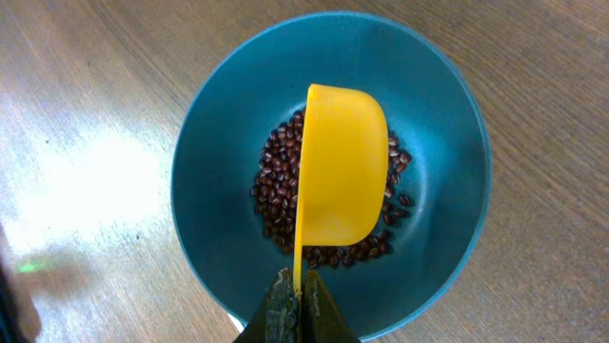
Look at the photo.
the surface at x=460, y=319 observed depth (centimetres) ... 21.1
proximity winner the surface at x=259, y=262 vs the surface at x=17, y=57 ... surface at x=259, y=262
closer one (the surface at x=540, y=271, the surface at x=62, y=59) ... surface at x=540, y=271
